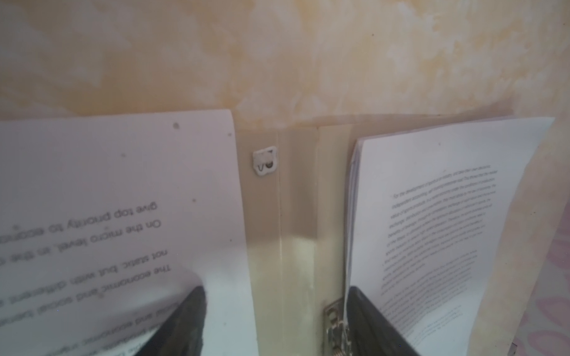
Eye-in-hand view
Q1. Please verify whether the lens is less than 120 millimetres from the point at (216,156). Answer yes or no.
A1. Yes.

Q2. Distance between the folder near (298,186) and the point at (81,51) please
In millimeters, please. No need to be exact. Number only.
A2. 91

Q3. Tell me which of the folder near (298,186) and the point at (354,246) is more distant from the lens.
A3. point at (354,246)

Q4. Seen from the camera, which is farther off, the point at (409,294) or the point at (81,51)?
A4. point at (409,294)

